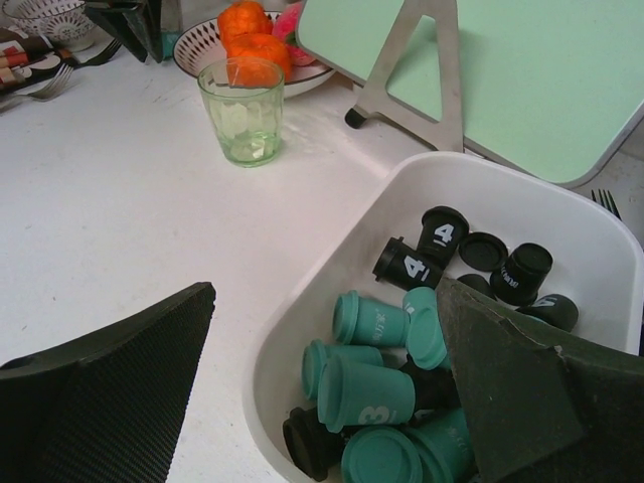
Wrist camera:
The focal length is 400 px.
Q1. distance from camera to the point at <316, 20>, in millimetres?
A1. 426 millimetres

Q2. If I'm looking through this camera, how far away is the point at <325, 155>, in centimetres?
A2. 39.0 centimetres

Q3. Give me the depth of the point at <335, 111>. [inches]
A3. 17.4 inches

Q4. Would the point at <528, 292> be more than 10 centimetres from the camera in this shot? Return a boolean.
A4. true

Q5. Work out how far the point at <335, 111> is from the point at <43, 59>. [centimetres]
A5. 36.7 centimetres

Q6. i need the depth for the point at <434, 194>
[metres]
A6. 0.306 metres

